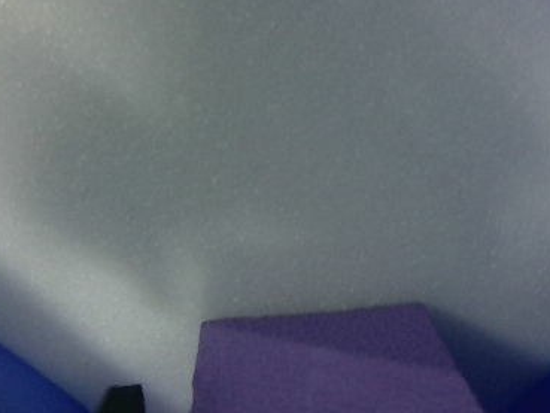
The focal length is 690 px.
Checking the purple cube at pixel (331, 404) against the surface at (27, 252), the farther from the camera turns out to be the surface at (27, 252).
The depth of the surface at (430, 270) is 188 mm.
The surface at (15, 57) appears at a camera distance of 168 mm.
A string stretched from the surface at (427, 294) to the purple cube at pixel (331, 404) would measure 55 mm.
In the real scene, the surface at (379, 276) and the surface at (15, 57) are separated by 109 mm, point to point.
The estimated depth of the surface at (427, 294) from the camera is 190 mm.
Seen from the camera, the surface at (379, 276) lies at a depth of 188 mm.
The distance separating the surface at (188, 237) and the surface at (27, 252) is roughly 41 mm.
